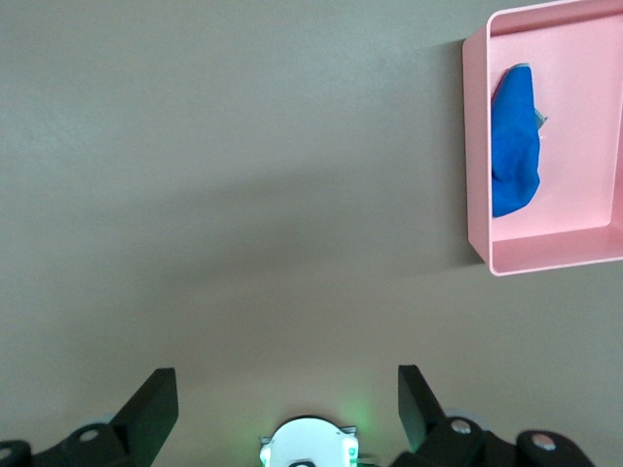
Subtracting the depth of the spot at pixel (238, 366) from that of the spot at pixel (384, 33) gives -0.167 m.
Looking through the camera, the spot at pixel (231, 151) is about 0.559 m away.
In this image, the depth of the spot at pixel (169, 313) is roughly 0.644 m.
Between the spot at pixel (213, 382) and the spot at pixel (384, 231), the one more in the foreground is the spot at pixel (384, 231).
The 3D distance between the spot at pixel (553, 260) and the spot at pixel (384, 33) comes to 0.387 m.
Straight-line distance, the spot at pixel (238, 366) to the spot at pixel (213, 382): 0.060 m.
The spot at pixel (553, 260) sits 0.514 m from the camera.
